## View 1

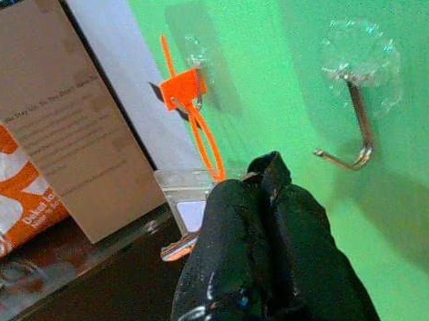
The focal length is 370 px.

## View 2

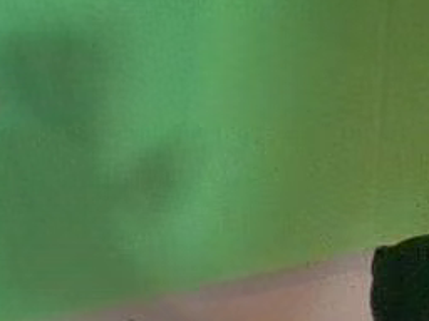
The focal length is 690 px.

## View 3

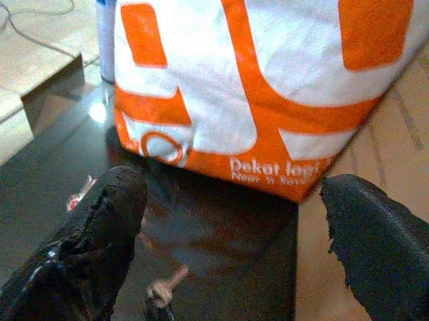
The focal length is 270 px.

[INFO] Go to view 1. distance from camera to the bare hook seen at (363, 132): 3.8in.
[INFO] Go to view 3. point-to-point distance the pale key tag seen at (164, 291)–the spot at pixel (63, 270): 8.7in.
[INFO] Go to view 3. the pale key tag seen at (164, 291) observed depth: 10.0in.
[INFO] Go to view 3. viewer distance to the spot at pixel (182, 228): 12.0in.
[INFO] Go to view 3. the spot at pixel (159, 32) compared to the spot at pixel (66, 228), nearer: The spot at pixel (66, 228).
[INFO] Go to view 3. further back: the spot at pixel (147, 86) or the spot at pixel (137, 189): The spot at pixel (147, 86).
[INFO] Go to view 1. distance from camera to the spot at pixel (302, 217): 3.0in.
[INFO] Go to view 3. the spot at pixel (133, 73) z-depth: 11.5in.
